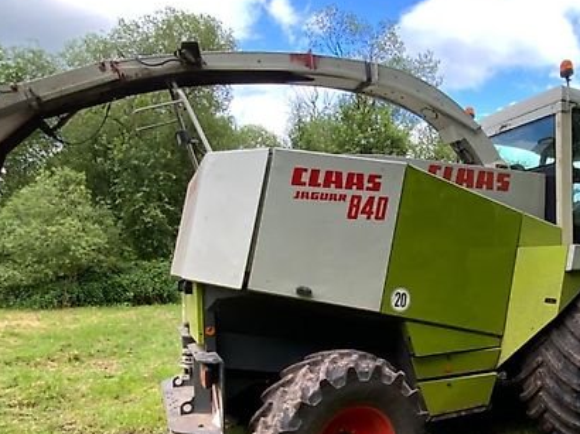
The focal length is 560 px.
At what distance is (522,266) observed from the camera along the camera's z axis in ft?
10.8

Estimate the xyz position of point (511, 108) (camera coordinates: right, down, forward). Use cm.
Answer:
(173, -85, 425)

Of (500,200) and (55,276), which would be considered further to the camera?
(55,276)

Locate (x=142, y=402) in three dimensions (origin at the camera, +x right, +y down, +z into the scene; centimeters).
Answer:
(-130, 167, 507)

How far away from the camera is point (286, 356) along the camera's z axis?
10.5 ft

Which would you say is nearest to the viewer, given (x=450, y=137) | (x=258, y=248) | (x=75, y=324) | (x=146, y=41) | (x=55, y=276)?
(x=258, y=248)

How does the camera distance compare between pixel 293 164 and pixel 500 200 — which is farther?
pixel 500 200

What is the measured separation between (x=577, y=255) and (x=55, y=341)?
7742 millimetres

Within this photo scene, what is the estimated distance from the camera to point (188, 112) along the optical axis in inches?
147

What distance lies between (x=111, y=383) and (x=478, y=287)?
13.7 ft

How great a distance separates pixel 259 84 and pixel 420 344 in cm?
207

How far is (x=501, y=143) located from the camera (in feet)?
14.1

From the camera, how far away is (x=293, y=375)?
8.77 ft

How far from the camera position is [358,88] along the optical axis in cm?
403

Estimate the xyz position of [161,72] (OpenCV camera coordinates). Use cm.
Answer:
(-74, -85, 370)

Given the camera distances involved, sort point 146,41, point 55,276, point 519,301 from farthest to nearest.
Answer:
point 146,41, point 55,276, point 519,301

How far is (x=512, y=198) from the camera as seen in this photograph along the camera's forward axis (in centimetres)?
362

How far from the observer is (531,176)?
3708 mm

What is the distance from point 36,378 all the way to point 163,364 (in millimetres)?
1287

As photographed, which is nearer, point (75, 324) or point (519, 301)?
point (519, 301)

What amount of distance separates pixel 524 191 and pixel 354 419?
200cm

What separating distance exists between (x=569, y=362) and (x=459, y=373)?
739 millimetres

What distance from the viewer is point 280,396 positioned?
2.58 metres
